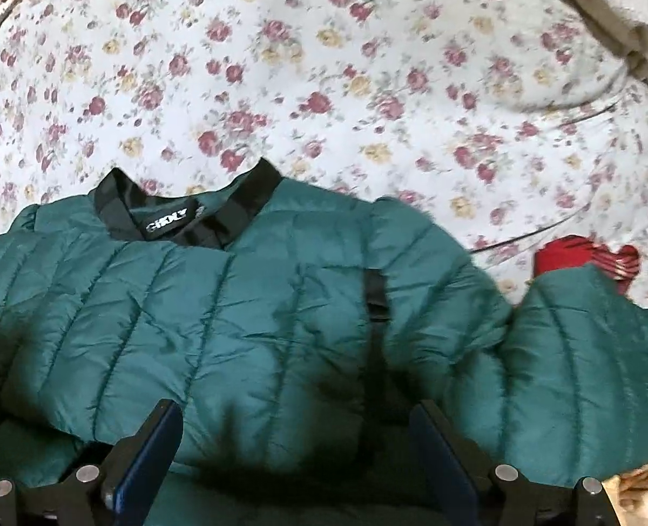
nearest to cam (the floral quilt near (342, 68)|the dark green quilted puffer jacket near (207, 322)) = The dark green quilted puffer jacket
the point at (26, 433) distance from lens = 5.0 inches
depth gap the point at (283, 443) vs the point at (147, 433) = 2.9 inches
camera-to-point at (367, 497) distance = 5.4 inches
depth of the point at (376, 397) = 6.6 inches
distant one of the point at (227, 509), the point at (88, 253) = The point at (88, 253)
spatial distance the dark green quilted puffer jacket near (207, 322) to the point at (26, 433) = 5.9 inches
